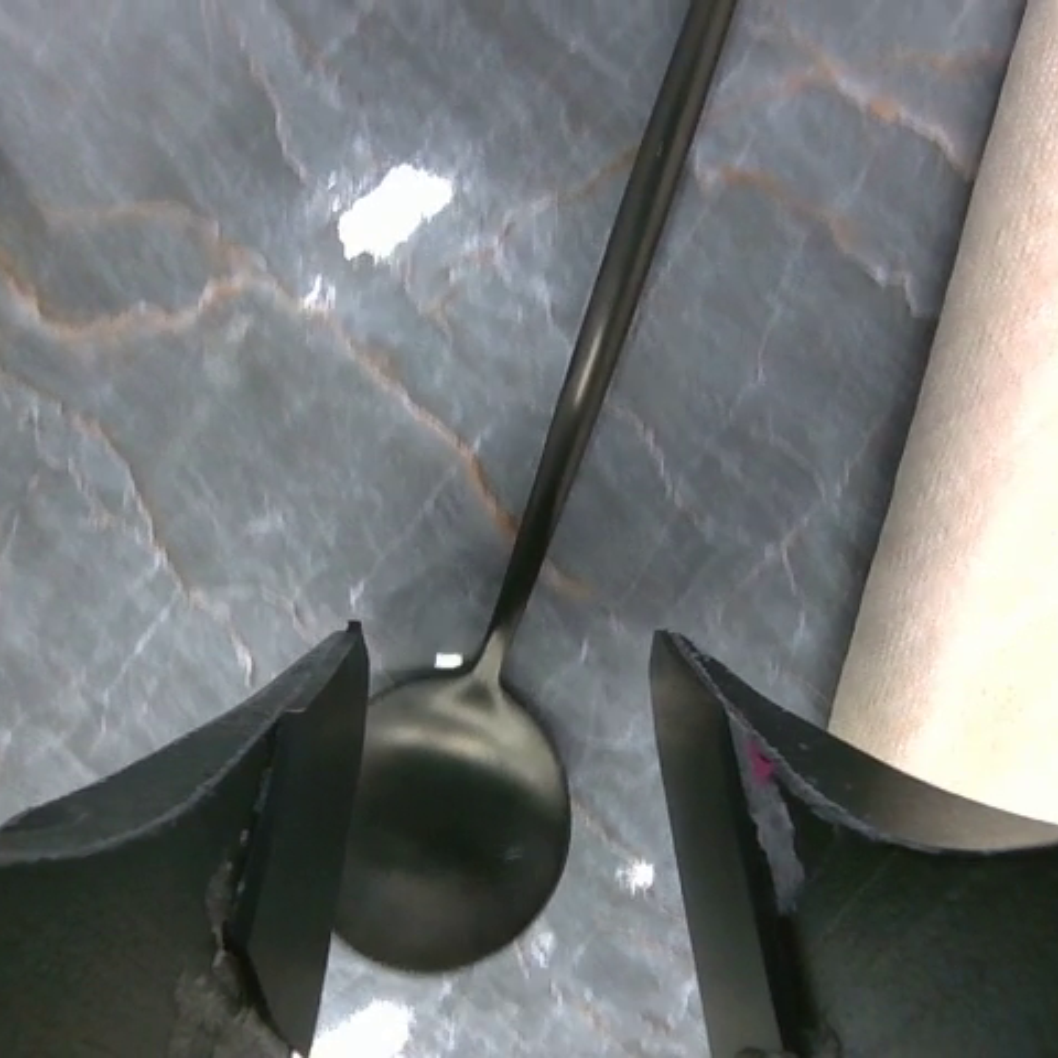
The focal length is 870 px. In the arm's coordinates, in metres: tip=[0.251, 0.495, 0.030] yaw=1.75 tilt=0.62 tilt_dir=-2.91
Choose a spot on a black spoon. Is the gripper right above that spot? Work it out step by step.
Black spoon: pixel (457, 821)
Spot straight below the gripper: (510, 628)
Gap right in the image ≈ -0.010 m
Gap up in the image ≈ -0.033 m
Image right, in the arm's axes = (cos(yaw), sin(yaw)) = (cos(1.75), sin(1.75)) = (-0.178, 0.984)
Image up, in the arm's axes = (-sin(yaw), cos(yaw)) = (-0.984, -0.178)
Move = gap right * image right + gap up * image up = -0.010 * (-0.178, 0.984) + (-0.033) * (-0.984, -0.178) = (0.034, -0.004) m
New position = tip + move = (0.251, 0.495) + (0.034, -0.004) = (0.285, 0.491) m
Distance to move = sqrt(0.034^2 + (-0.004)^2) = 0.034 m
Lined up (within 0.02 m)? 0.034 >= 0.02, so no
